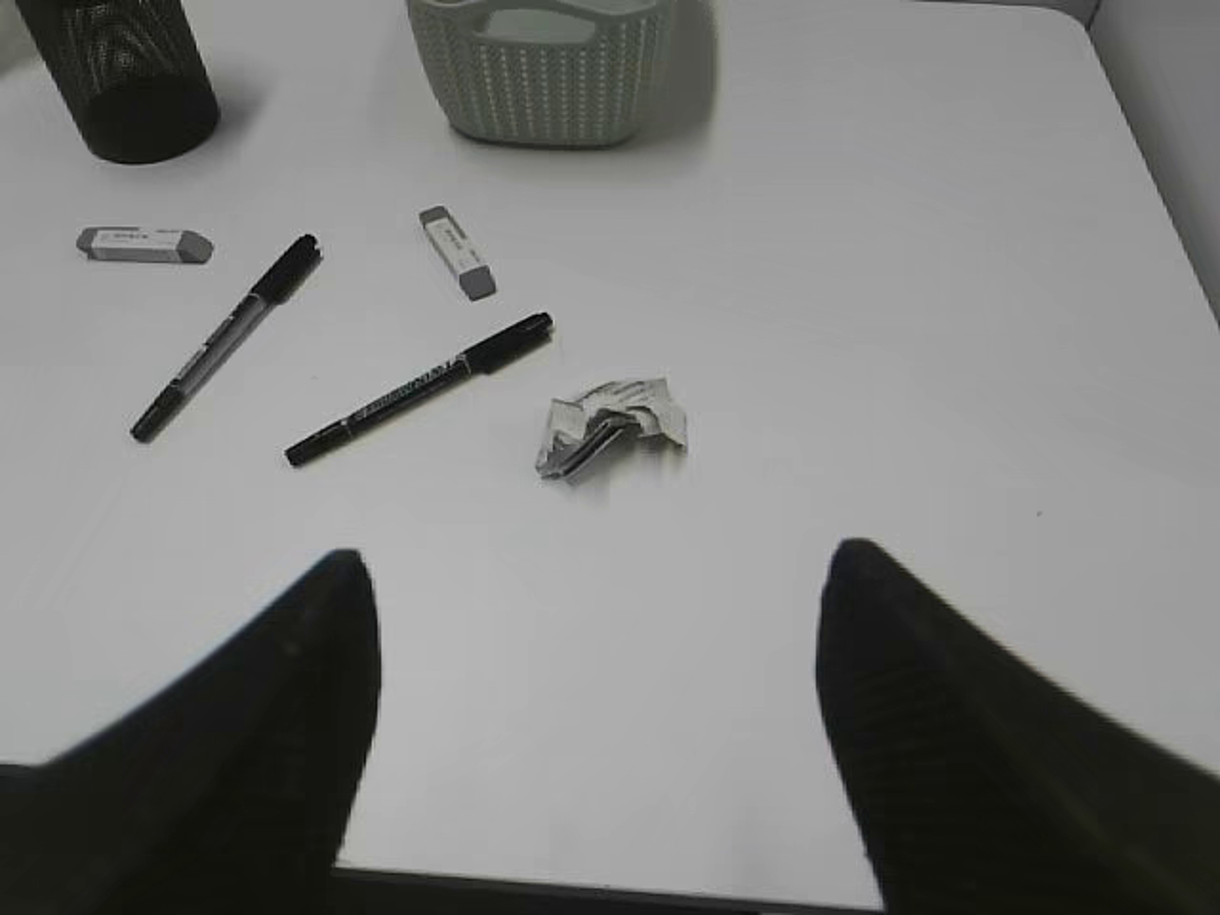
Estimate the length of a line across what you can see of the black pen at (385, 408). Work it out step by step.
Physical size ~ 13.6 cm
Opposite edges: (289, 459), (551, 322)
Apparent size = sqrt((551 - 289)**2 + (459 - 322)**2) = 296 px
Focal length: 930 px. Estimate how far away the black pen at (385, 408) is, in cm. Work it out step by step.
Distance = focal length * physical size / apparent size = 930 * 13.6 / 296 = 42.7 cm
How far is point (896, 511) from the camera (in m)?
0.402
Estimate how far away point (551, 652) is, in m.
0.360
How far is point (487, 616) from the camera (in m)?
0.368
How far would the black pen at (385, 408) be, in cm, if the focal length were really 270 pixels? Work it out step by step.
Distance = focal length * physical size / apparent size = 270 * 13.6 / 296 = 12.4 cm
